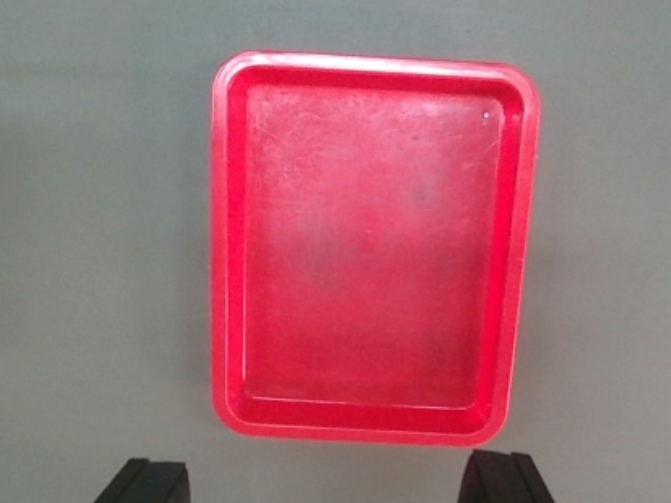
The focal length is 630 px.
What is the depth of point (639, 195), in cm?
54.1
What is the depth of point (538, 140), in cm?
53.2
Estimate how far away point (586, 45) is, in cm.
51.4
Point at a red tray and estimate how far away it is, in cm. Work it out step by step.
Position in the image: (374, 179)
Edges: (359, 439), (377, 58)
Apparent size = √((377 - 359)² + (439 - 58)²) = 381 px
Physical size ≈ 33.1 cm
Distance from the camera = focal length × physical size / apparent size = 630 × 33.1 / 381 = 54.7 cm
